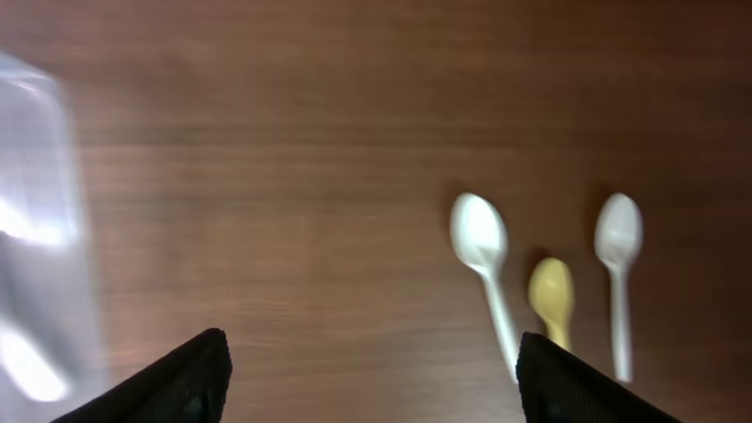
I want to add a text label beside the white spoon @ [619, 221] on its side facing the gripper. Should it go to the right or left of the white spoon @ [619, 221]? Format: JSON
=> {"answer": "left"}
Which of the white spoon @ [619, 221] or the yellow spoon @ [552, 291] leaves more empty space between itself and the bottom of the image? Format: JSON
=> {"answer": "the white spoon"}
If the camera image were mistakenly flipped horizontally, would the yellow spoon @ [552, 291] appear to the left or right of the gripper? Format: JSON
=> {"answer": "left"}
